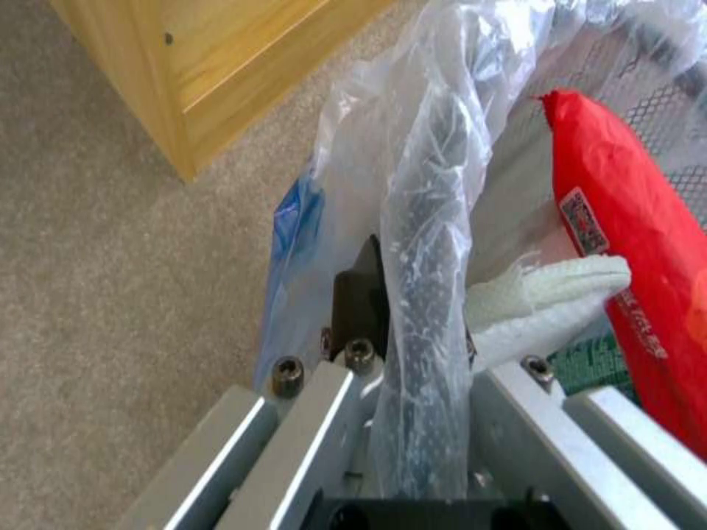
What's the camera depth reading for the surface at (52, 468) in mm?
347 millimeters
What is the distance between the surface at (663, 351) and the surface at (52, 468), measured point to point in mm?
478 millimeters
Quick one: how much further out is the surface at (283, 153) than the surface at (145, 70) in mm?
147 millimeters
